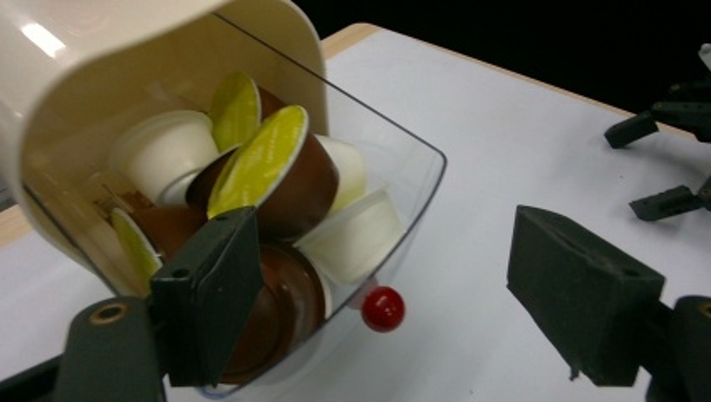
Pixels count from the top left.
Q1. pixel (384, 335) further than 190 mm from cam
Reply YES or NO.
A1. YES.

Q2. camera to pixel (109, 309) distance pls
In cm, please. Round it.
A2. About 6 cm.

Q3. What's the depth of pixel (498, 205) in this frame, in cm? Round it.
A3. About 33 cm.

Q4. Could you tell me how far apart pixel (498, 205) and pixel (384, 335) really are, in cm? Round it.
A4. About 16 cm.

